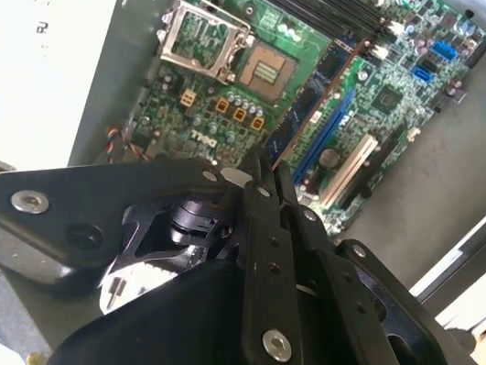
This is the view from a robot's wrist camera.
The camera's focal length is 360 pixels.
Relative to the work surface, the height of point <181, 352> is 5.5 in.
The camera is 7.1 in above the work surface.
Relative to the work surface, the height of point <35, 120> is 0.0 in.
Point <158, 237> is 3.8 in above the work surface.
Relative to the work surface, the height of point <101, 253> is 5.0 in.
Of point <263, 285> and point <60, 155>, point <60, 155> is lower.
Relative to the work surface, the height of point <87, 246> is 5.0 in.
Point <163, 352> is 5.5 in above the work surface.
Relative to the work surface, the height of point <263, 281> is 4.8 in.
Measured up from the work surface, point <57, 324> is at 5.4 in.
